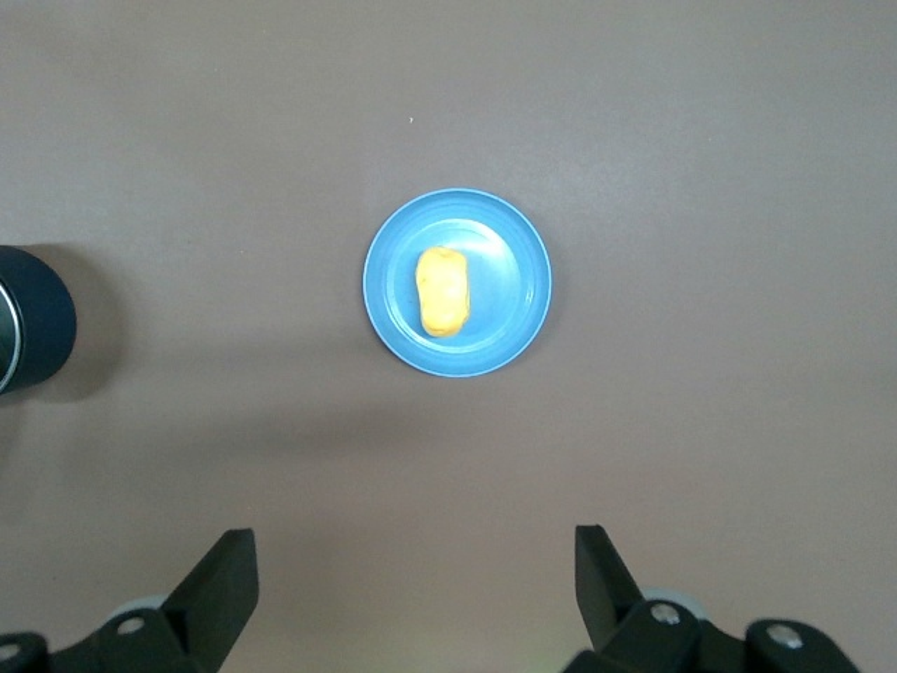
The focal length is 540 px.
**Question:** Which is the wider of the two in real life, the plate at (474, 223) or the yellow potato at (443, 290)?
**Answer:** plate

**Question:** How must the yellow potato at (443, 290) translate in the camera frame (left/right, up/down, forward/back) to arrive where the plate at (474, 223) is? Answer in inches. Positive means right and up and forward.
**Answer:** [+1.3, +2.9, +1.4]

